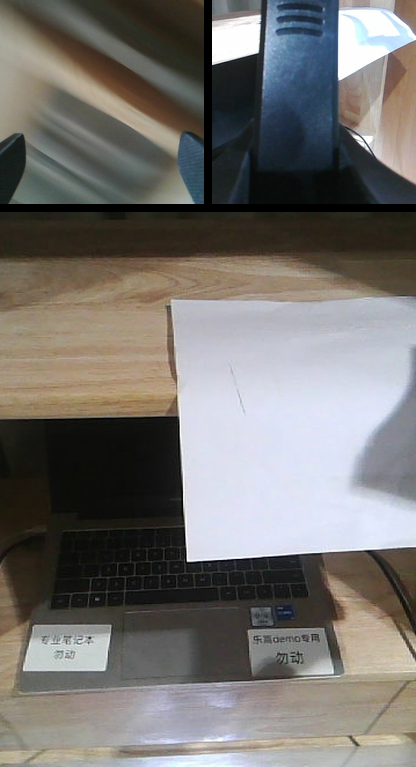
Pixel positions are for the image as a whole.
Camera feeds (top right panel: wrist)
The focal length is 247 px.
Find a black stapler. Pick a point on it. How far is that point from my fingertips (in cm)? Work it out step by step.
Where the fingertips would meet: at (294, 134), depth ≈ 12.0 cm
Black stapler: at (297, 63), depth ≈ 9.1 cm
Forward = object depth - fingertip depth = 9.1 - 12.0 = -2.9 cm
Right of the fingertips ≈ 0.1 cm
Down from the fingertips ≈ -3.3 cm
Distance = √(forward² + right² + down²) = √((-2.9)² + 0.1² + (-3.3)²) = 4.4 cm
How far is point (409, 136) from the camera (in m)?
0.73
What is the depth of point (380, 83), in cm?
69.5
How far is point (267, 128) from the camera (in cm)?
8.8
